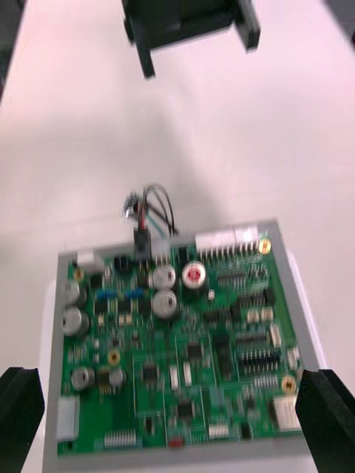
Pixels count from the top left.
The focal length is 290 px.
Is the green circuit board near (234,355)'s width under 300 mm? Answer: yes
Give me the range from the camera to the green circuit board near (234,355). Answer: 20.2 cm
